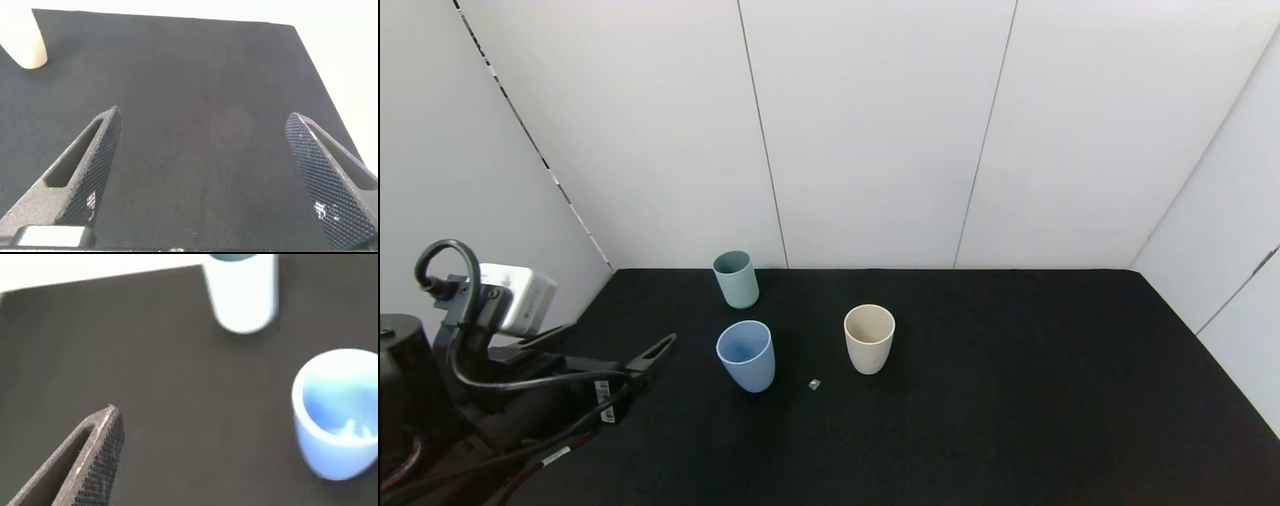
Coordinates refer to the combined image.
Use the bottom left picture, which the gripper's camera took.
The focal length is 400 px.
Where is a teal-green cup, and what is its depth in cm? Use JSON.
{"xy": [240, 275], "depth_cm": 36.4}
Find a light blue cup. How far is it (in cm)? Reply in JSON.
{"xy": [348, 412], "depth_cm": 34.4}
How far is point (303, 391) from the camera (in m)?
0.300
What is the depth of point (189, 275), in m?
0.497
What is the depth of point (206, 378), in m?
0.427
